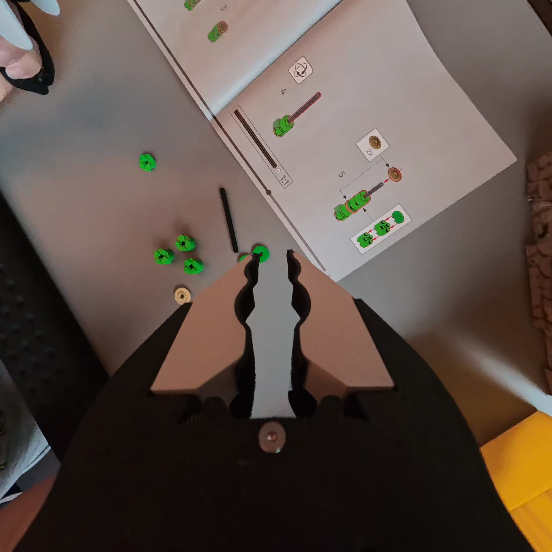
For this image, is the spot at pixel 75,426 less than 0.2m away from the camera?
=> no
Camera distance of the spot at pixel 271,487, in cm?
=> It's roughly 4.3cm from the lens.
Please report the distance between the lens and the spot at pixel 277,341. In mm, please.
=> Close to 227mm.
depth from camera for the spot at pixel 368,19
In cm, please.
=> 18.6cm or so.
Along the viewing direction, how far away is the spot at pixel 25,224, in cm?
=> Somewhere near 26.8cm.
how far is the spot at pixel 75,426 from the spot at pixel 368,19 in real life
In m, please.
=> Estimated: 0.473m.
